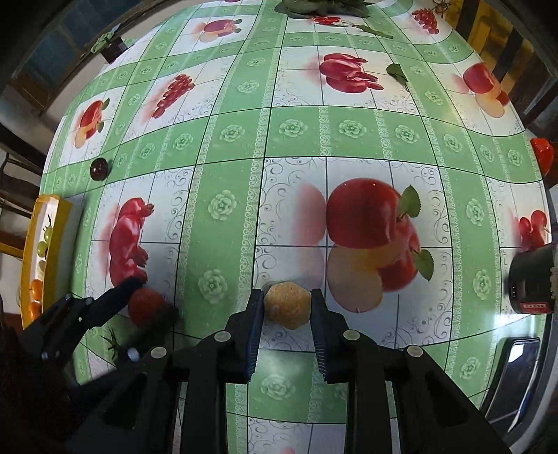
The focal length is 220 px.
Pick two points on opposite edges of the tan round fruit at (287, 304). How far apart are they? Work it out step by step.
True span ≈ 2.8 cm
Edges: (286, 281), (289, 329)
Span in pixels = √((289 − 286)² + (329 − 281)²) = 48 px
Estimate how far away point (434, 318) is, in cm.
11.5
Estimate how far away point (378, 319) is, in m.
0.122
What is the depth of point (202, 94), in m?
0.189
